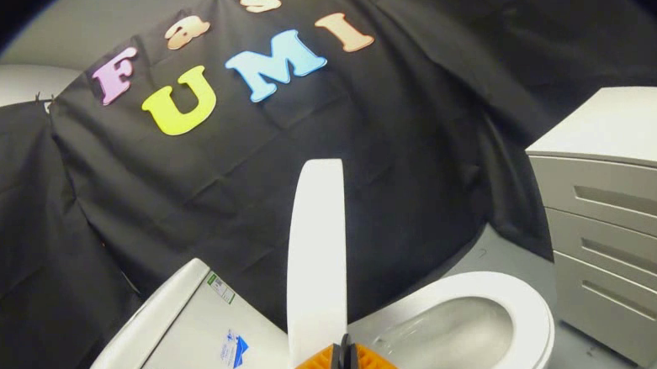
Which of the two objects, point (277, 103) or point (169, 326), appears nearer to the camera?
point (169, 326)

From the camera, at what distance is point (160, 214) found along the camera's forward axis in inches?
34.04

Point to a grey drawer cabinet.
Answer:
(631,227)

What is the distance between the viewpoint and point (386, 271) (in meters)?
1.029

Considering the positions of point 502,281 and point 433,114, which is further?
point 433,114

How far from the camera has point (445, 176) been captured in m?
1.084

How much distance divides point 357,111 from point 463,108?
43.0 cm

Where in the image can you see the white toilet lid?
(316, 253)

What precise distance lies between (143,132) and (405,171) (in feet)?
3.386

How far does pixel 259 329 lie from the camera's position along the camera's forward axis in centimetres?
42.5

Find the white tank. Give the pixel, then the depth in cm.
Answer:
(186, 345), 27.2 cm

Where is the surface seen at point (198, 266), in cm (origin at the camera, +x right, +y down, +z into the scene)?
(-23.4, 15.4, 42.8)

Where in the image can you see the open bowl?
(447, 341)

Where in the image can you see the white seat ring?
(524, 336)

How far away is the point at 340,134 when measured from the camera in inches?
39.31

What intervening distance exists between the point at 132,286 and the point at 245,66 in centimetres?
103.8

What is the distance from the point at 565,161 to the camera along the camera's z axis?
0.300 metres

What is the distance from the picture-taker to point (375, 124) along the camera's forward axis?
1029mm

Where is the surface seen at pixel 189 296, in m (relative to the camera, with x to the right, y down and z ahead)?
(-0.220, 0.185, 0.353)

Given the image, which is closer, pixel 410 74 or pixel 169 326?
pixel 169 326

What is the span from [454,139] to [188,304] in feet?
3.685

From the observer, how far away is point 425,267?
3.496ft
